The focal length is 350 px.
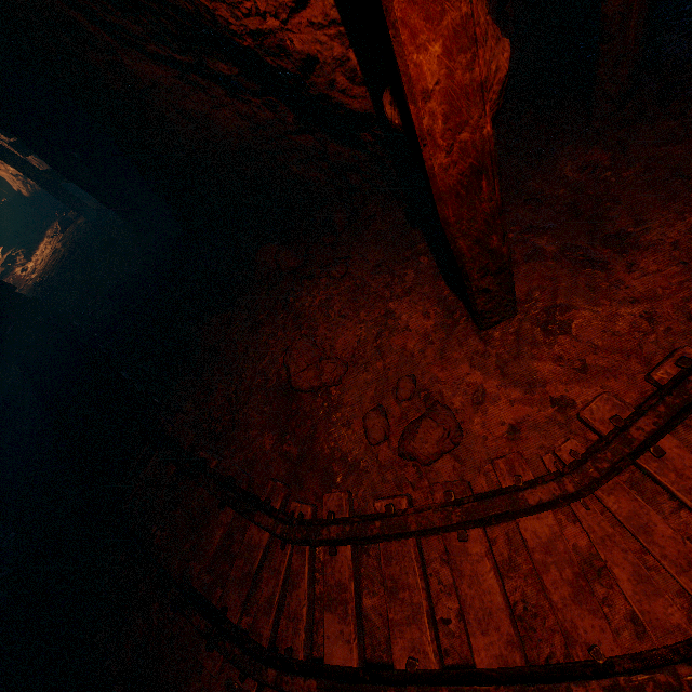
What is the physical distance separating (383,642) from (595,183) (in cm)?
331

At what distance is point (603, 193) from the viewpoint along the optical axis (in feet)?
7.96

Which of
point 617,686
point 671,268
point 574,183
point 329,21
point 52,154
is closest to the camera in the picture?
point 617,686

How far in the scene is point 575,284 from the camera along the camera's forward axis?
2.18 metres

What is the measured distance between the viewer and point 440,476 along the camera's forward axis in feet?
7.16

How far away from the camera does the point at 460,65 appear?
39.0 inches

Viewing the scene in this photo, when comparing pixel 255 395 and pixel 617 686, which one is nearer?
pixel 617 686

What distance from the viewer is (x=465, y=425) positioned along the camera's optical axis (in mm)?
2217

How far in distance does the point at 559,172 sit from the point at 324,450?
109 inches

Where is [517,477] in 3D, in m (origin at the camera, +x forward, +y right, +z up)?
(1.83, 0.91, -0.70)

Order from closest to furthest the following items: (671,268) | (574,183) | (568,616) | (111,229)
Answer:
(568,616) → (671,268) → (574,183) → (111,229)

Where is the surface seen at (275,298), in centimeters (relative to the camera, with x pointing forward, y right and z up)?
(328, -67, 45)

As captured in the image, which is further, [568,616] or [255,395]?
[255,395]

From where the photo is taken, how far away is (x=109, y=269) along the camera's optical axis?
5.56 m

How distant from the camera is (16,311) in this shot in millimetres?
5273

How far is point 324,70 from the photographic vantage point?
204 centimetres

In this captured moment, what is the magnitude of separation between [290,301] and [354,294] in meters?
0.61

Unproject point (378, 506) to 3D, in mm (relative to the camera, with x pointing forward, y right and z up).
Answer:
(2129, 203, -988)

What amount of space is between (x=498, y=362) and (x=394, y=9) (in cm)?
188

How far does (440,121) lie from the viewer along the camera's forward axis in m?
1.11

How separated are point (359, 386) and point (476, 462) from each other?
94 centimetres

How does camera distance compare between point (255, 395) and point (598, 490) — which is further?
point (255, 395)

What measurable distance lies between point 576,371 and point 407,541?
140cm
